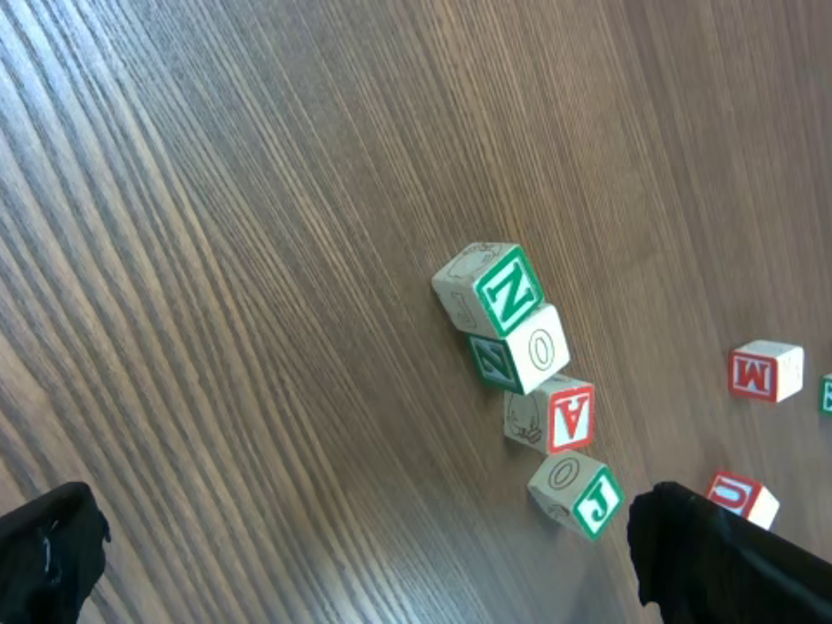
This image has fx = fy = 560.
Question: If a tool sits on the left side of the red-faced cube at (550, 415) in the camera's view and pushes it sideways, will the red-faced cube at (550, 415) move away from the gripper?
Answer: yes

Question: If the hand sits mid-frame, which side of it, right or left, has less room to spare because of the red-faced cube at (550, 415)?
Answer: right

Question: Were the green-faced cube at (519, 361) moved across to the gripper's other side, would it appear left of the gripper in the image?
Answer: yes

